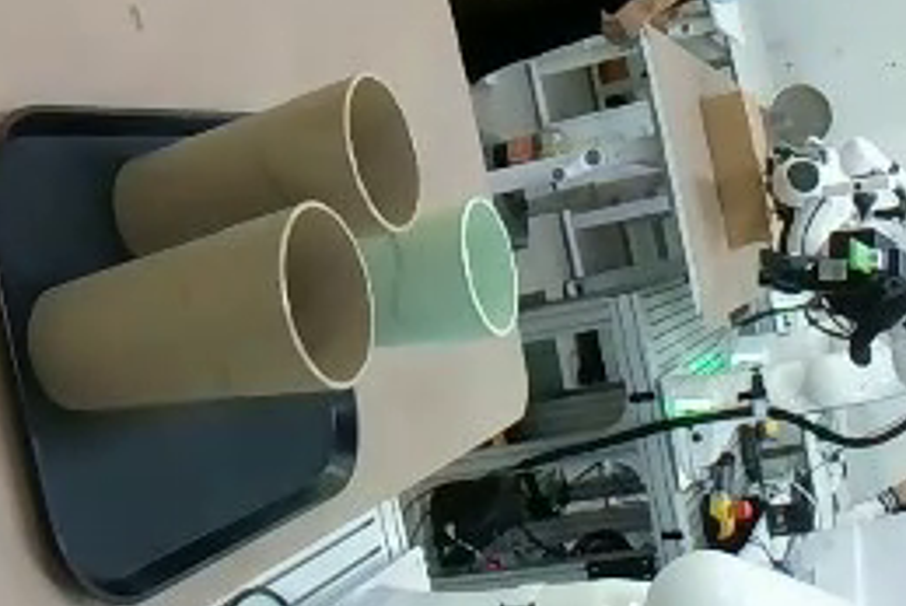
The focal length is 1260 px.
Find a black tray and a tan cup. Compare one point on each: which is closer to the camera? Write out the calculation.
Black tray: at (148, 495), depth ~ 68.0 cm
Tan cup: at (257, 306), depth ~ 54.7 cm
Compare the depths: 54.7 < 68.0
Closer to the camera: tan cup
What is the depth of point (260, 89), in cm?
88.0
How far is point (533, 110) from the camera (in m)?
3.779
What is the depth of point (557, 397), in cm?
267.6
